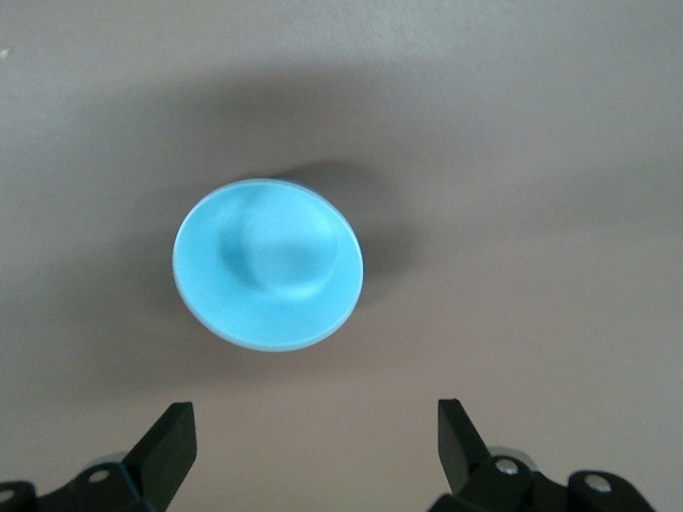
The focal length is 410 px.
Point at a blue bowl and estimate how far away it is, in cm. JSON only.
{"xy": [269, 260], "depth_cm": 30.7}
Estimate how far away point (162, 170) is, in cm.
28.3
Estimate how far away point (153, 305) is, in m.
0.330
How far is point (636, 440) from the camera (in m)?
0.390
